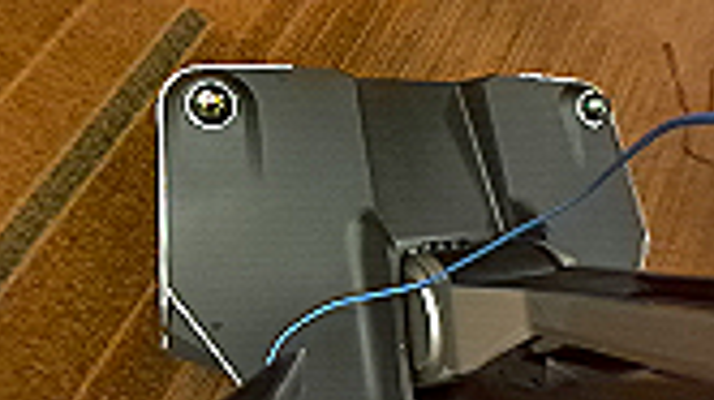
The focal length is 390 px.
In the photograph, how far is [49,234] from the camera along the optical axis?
61.9cm

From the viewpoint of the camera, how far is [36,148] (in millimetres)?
630

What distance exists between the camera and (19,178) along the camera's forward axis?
61.2 cm

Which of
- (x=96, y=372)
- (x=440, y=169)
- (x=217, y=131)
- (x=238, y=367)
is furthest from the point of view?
(x=96, y=372)

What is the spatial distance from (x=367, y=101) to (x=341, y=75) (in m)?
0.06

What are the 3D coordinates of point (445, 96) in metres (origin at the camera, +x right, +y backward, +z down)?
(0.129, -0.572, -0.151)

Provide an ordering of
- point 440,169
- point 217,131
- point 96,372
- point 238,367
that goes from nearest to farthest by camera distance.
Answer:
point 238,367
point 217,131
point 440,169
point 96,372

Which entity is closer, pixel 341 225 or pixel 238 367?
pixel 238 367

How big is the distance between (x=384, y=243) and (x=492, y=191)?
19.3cm

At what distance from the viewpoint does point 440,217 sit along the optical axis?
50.4 cm

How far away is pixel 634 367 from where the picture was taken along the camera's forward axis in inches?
8.51

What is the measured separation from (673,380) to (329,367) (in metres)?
0.28

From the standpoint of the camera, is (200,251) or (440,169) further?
(440,169)

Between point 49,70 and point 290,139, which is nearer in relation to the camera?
point 290,139

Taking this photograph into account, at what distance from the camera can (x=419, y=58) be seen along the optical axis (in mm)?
856

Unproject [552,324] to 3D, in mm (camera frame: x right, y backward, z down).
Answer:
(128, -255, 82)

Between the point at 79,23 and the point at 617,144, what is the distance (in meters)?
0.91

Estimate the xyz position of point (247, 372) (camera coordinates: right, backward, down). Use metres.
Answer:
(-0.105, -0.371, 0.164)

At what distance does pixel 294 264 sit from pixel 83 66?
560 millimetres

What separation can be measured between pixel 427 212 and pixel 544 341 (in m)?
0.24

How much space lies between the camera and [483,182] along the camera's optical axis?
0.54 metres

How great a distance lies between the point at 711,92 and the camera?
103.6cm

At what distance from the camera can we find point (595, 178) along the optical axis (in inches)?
22.40
